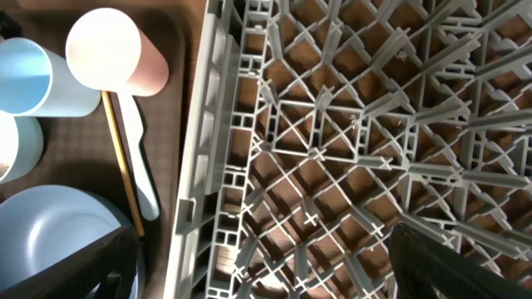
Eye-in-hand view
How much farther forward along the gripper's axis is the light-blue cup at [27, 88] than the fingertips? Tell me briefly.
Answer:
Approx. 22.0 centimeters.
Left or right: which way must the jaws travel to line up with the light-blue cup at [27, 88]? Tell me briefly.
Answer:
The light-blue cup at [27, 88]? left.
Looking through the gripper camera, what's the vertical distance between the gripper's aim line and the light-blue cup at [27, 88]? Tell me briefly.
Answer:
About 0.9 centimeters up.
